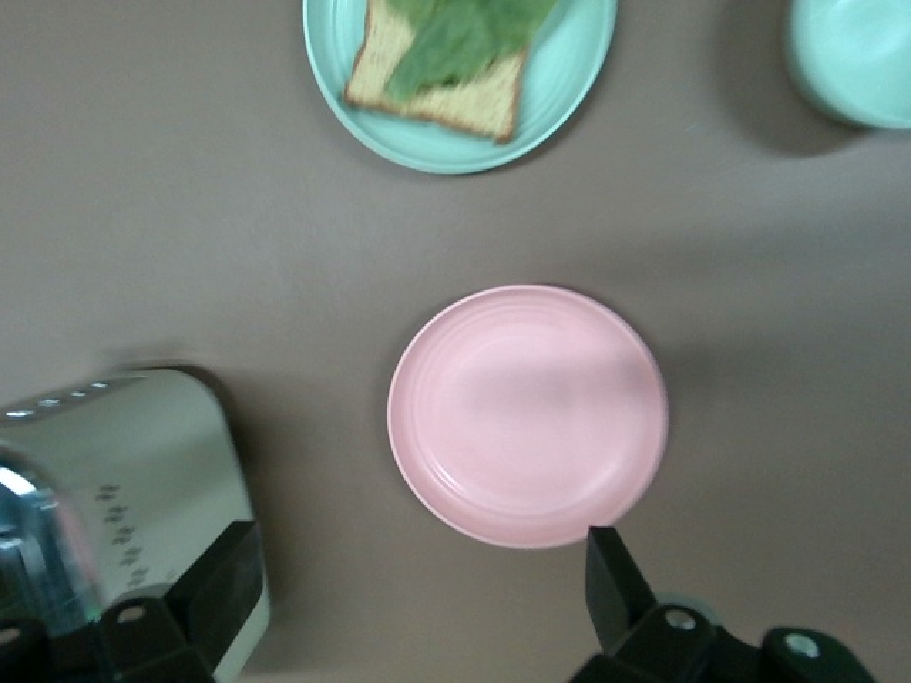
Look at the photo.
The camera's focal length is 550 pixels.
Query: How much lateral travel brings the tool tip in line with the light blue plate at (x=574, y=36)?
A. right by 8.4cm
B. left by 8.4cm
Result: A. right by 8.4cm
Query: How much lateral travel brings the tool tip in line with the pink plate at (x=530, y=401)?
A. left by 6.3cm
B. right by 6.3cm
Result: B. right by 6.3cm
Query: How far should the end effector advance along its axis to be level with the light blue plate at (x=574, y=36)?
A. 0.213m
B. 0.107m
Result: A. 0.213m
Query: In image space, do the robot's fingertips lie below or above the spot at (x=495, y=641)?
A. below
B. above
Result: B. above
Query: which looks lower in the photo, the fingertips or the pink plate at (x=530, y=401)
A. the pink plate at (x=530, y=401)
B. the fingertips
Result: B. the fingertips
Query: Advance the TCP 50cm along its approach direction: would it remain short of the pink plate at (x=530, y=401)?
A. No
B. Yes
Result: A. No
